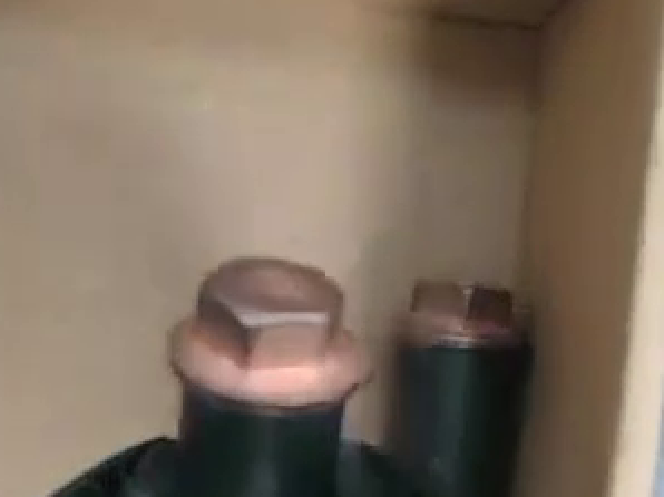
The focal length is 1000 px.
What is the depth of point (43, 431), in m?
0.161
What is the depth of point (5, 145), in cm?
16.6
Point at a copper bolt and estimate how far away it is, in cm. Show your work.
Location: (448, 310)
Edges: (408, 313), (515, 313)
Size in pixels = 515 - 408 = 107 px
Real size ≈ 1.5 cm
Depth = focal length × real size / size in pixels = 1000 × 1.5 / 107 = 14.0 cm
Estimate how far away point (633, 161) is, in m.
0.121
